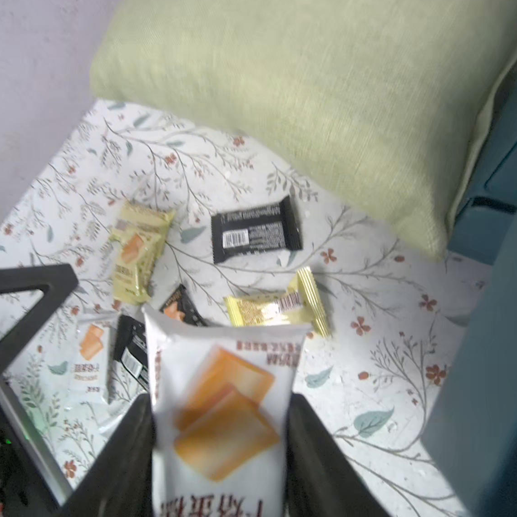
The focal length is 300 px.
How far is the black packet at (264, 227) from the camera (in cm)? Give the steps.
True span ≈ 8.6 cm
Opposite edges: (211, 236), (296, 222)
Span in pixels = √((296 - 211)² + (236 - 222)²) = 86 px
Depth = focal length × true span / span in pixels = 300 × 8.6 / 86 = 30.0 cm
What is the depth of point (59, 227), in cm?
41.6
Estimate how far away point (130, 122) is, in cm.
44.4
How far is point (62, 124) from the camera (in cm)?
53.8
